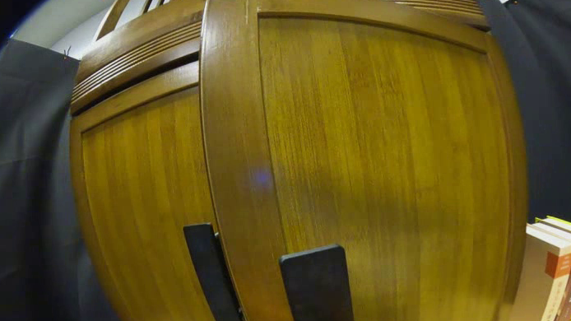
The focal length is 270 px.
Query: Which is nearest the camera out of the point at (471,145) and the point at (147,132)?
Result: The point at (471,145).
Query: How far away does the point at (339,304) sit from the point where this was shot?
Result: Around 10.2 cm.
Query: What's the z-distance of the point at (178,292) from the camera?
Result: Around 27.1 cm.
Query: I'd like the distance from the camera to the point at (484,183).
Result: Around 19.0 cm.
